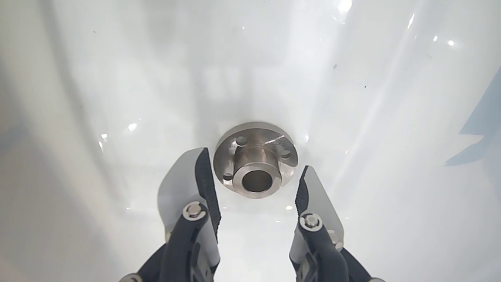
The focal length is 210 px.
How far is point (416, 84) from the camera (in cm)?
11.6
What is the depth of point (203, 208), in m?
0.091
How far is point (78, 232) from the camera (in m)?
0.158
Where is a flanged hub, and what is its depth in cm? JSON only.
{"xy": [253, 152], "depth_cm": 12.6}
